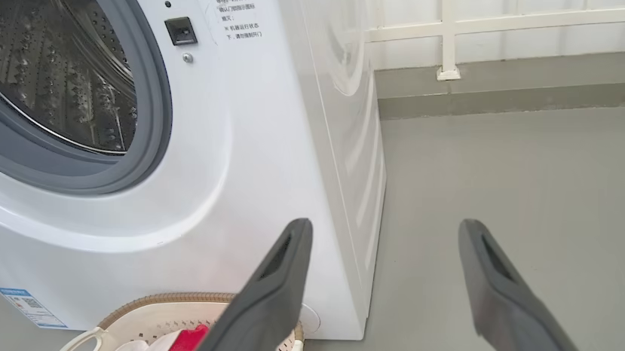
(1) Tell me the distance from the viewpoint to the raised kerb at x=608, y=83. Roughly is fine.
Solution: 38 in
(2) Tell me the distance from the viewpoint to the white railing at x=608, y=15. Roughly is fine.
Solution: 40 in
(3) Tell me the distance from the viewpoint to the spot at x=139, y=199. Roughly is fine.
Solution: 19 in
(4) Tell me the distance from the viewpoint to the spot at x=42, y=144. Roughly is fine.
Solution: 22 in
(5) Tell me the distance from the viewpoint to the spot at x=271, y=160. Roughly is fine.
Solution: 15 in
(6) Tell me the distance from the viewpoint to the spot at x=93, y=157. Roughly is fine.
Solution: 21 in
